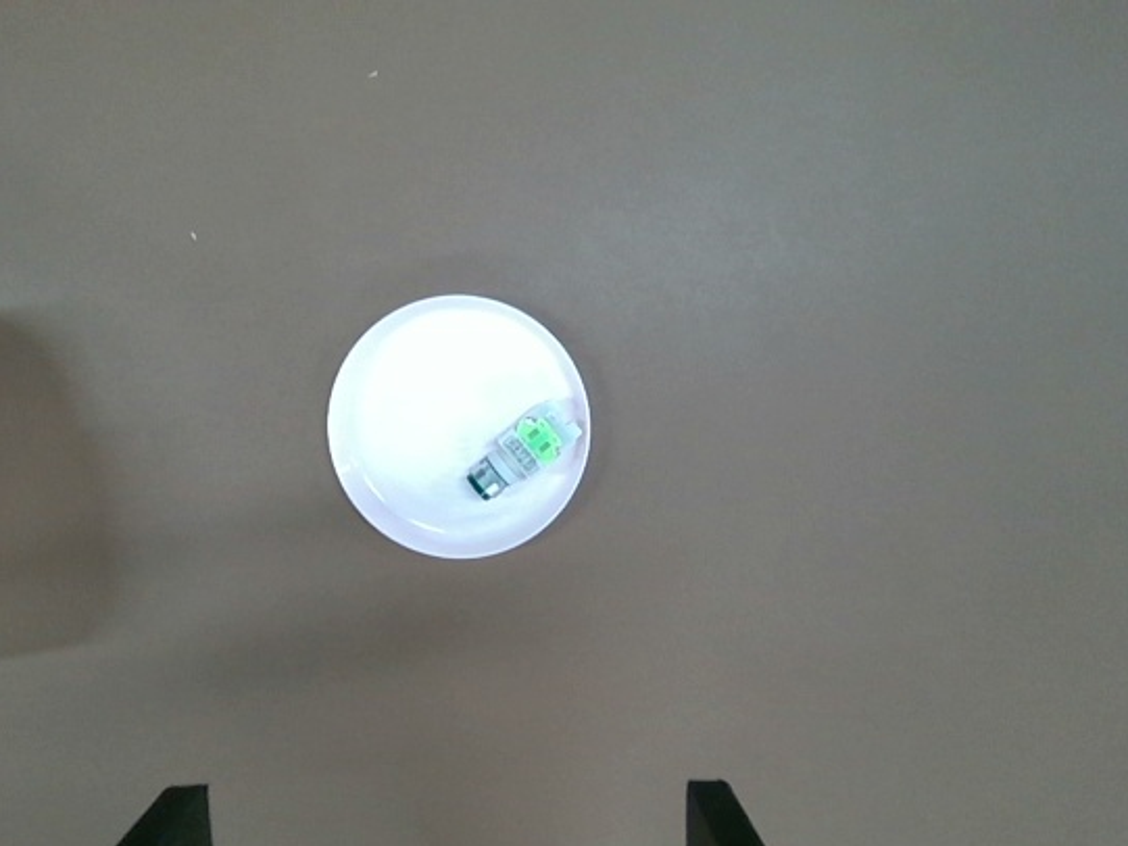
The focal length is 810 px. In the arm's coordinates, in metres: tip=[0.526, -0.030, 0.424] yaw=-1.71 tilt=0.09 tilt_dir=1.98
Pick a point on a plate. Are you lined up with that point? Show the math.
Plate: pixel (445, 374)
Spot straight below the gripper: (527, 491)
Gap right in the picture ≈ -0.057 m
Gap up in the picture ≈ 0.084 m
Picture right, in the arm's axes = (cos(yaw), sin(yaw)) = (cos(-1.71), sin(-1.71)) = (-0.139, -0.990)
Picture up, in the arm's axes = (-sin(yaw), cos(yaw)) = (0.990, -0.139)
Move = gap right × picture right + gap up × picture up = -0.057 × (-0.139, -0.990) + 0.084 × (0.990, -0.139) = (0.091, 0.045) m
Goal = tip + move = (0.526, -0.030) + (0.091, 0.045) = (0.617, 0.015) m
Length of the move = √(0.091² + 0.045²) = 0.102 m
Lined up (within 0.02 m)? 0.102 ≥ 0.02, so no
